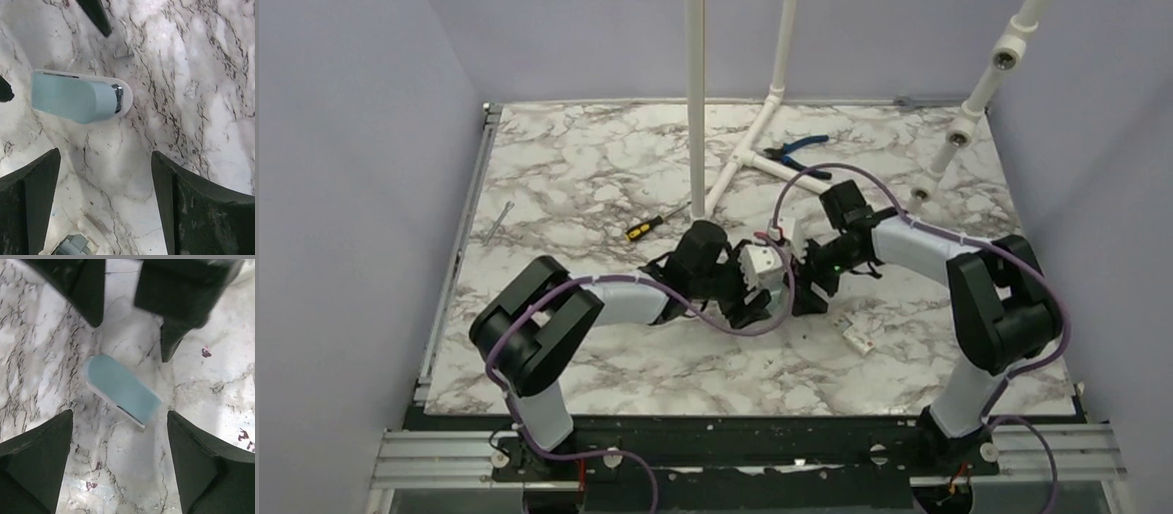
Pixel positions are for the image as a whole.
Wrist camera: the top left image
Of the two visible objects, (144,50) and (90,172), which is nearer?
(144,50)

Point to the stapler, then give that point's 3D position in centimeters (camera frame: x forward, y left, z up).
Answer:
(76, 97), at (10.1, 2.5, 1.4)

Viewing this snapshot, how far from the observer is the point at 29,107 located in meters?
0.159

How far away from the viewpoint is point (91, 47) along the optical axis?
143 millimetres

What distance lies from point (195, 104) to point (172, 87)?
1.9 cm

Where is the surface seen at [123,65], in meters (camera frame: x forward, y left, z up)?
(0.143, 0.003, 0.043)

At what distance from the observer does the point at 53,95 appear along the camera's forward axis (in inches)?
4.40

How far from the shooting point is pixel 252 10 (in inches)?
5.01

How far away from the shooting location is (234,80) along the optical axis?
0.136m

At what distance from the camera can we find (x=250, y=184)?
0.149 m

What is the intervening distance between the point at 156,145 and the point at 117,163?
0.109 ft

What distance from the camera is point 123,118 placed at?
151 mm

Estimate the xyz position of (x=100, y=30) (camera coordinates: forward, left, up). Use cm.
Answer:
(10.4, 1.4, 4.9)

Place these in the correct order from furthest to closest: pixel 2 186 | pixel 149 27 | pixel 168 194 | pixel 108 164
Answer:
pixel 108 164 → pixel 149 27 → pixel 168 194 → pixel 2 186

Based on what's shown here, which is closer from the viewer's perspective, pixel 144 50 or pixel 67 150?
pixel 144 50

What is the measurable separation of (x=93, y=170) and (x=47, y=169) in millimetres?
48

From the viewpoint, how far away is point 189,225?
7.7 centimetres
